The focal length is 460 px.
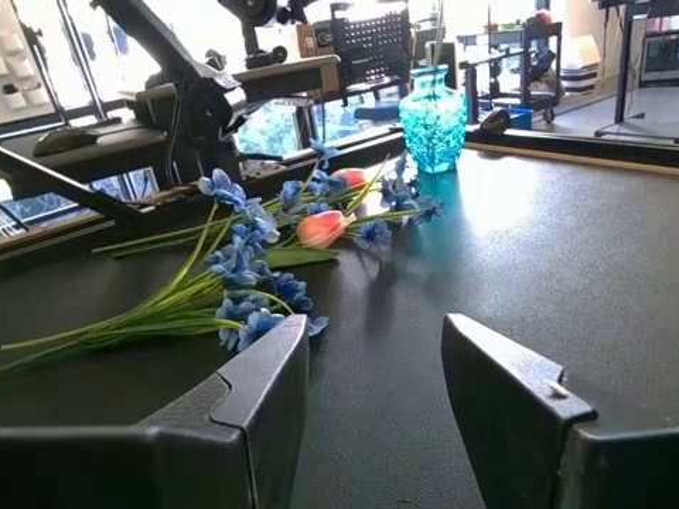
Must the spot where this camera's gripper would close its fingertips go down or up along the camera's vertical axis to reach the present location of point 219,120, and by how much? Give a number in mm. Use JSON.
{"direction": "up", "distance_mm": 190}

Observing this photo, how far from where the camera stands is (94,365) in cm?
32.9

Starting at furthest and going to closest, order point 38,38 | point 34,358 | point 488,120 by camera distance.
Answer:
point 38,38 > point 488,120 > point 34,358

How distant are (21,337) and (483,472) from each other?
1.387 feet

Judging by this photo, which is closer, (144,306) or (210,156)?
(144,306)

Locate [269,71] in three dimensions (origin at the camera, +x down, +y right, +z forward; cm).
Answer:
(-40.5, -15.5, 101.6)

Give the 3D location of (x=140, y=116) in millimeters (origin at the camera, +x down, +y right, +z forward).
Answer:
(-316, -456, 1050)

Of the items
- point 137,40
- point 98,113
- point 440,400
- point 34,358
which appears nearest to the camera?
point 440,400

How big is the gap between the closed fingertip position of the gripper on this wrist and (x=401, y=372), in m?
0.173

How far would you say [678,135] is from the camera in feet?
10.586

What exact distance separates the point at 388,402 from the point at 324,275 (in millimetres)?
169

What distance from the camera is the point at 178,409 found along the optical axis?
0.205 ft

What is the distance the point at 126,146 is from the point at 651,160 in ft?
2.943

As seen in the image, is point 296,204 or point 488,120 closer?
point 296,204

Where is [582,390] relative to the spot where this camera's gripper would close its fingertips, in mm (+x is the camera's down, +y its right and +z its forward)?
(1, 26, -41)

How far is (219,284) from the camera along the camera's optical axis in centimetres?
35.2

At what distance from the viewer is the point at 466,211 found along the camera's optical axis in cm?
48.7

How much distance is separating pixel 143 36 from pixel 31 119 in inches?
111.63

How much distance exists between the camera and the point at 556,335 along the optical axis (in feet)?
0.919

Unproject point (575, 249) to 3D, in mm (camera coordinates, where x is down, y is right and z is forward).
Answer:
(-4, 193, 374)

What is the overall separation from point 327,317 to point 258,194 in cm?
36.1

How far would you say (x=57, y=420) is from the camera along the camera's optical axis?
0.279m

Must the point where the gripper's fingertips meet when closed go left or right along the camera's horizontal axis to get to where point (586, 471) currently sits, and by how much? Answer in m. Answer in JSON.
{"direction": "right", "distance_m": 0.020}

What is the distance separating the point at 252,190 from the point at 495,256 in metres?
0.380

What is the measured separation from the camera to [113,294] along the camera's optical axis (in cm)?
43.2

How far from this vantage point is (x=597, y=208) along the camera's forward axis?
439 millimetres

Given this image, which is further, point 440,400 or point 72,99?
point 72,99
